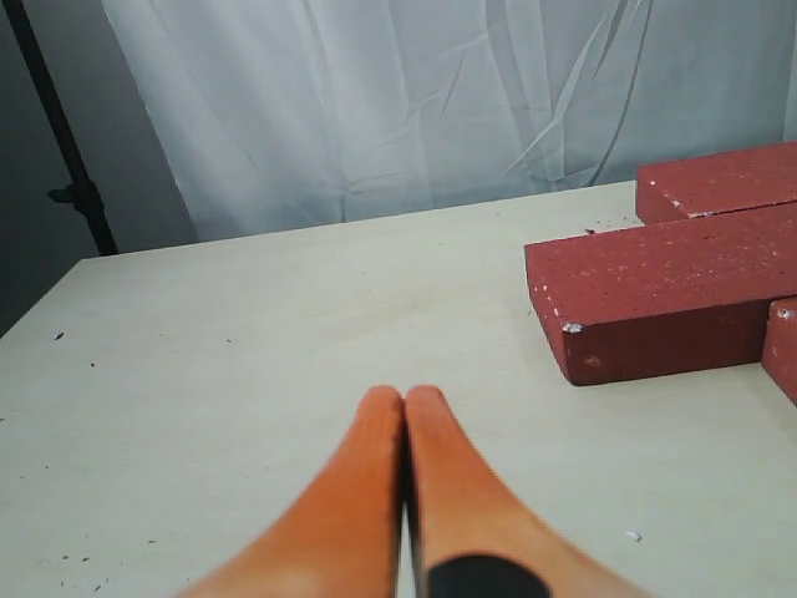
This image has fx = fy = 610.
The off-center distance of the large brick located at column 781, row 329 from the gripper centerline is 22.1 cm right.
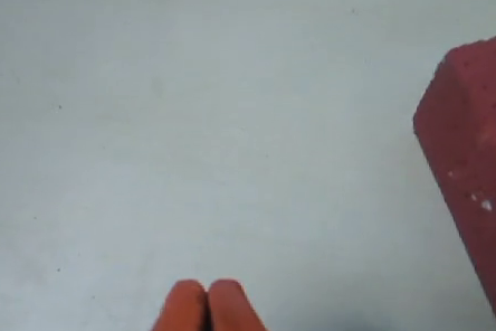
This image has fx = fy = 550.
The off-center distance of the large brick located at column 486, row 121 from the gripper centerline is 7.0 cm right.
